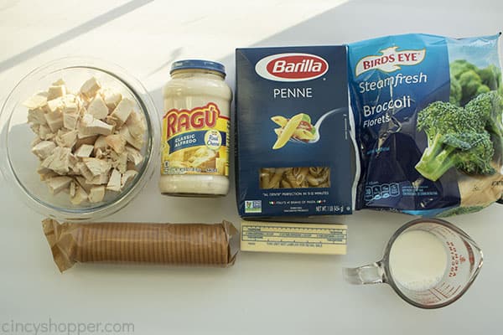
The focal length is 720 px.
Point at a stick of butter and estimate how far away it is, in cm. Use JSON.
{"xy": [293, 238], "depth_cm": 81.2}
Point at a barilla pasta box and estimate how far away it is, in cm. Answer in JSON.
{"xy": [293, 131], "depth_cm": 79.6}
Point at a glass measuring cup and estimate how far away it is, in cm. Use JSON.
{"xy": [438, 287], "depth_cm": 79.7}
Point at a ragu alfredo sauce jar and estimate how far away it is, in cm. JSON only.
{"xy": [196, 130], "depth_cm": 78.3}
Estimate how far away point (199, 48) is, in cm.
86.7
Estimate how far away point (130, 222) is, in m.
0.830
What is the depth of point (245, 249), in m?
0.810
